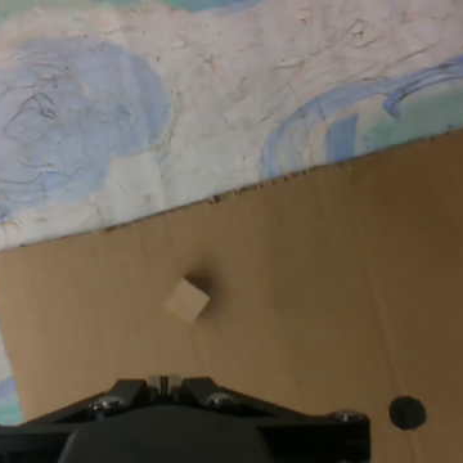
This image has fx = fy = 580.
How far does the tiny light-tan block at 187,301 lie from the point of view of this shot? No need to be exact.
13 inches.

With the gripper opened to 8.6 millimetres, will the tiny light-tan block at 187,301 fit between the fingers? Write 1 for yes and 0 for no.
0

